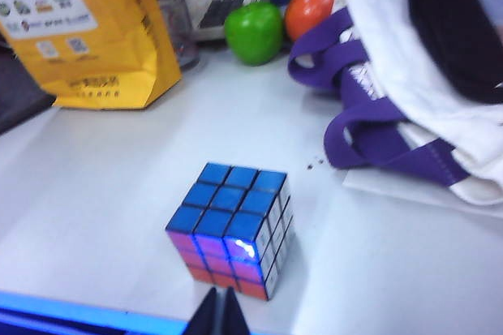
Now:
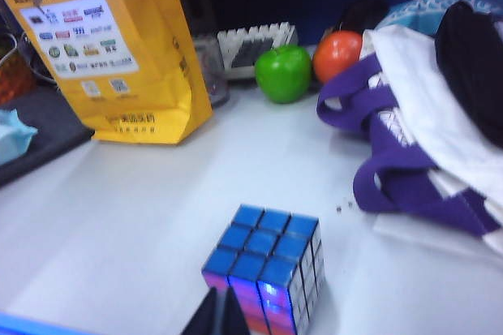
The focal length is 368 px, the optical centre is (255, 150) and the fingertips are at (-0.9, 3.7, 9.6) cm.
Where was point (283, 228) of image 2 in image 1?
[251, 183]
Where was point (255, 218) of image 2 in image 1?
[222, 175]
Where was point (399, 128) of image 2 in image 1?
[370, 82]
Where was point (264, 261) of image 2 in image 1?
[231, 216]
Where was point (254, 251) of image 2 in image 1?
[220, 207]
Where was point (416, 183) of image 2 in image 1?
[386, 136]
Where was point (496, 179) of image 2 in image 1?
[465, 128]
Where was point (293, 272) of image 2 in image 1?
[260, 225]
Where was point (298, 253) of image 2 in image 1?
[266, 206]
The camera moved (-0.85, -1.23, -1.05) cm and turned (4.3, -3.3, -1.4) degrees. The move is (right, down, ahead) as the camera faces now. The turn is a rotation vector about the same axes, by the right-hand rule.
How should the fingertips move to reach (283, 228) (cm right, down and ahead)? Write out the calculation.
Match in image 1: (251, 183)
Lens distortion: small
Without the rotation = (251, 183) rotated by (-4.3, 3.3, 1.4) degrees = (271, 211)
Shift in y = 211 − 228 = -17 px
Pixels from centre = 211 − 150 = 61 px
Depth = (focal length × move down − pixels from centre × move ahead) / shift = (368 × (-1.23) − 61 × (-1.05)) / (-17) = (-452.64 − (-64.05)) / (-17) = -388.59 / (-17) = 22.9 cm
Right of the camera = (x − centre x) × depth / focal length = (283 − 255) × 22.9 / 368 = 1.7 cm
Down from the camera = (y − centre y) × depth / focal length = (228 − 150) × 22.9 / 368 = 4.9 cm
From the fingertips = (right, down, depth) − fingertips = (1.7, 4.9, 22.9) − (-0.9, 3.7, 9.6) = (2.6, 1.2, 13.3) cm
Between the fingers? no
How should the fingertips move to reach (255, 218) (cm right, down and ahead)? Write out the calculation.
Match in image 1: (222, 175)
Lens distortion: small
Without the rotation = (222, 175) rotated by (-4.3, 3.3, 1.4) degrees = (242, 202)
Shift in y = 202 − 218 = -16 px
Pixels from centre = 202 − 150 = 52 px
Depth = (focal length × move down − pixels from centre × move ahead) / shift = (368 × (-1.23) − 52 × (-1.05)) / (-16) = (-452.64 − (-54.6)) / (-16) = -398.04 / (-16) = 24.9 cm
Right of the camera = (x − centre x) × depth / focal length = (255 − 255) × 24.9 / 368 = 0.0 cm
Down from the camera = (y − centre y) × depth / focal length = (218 − 150) × 24.9 / 368 = 4.6 cm
From the fingertips = (right, down, depth) − fingertips = (0.0, 4.6, 24.9) − (-0.9, 3.7, 9.6) = (0.9, 0.9, 15.3) cm
Between the fingers? no
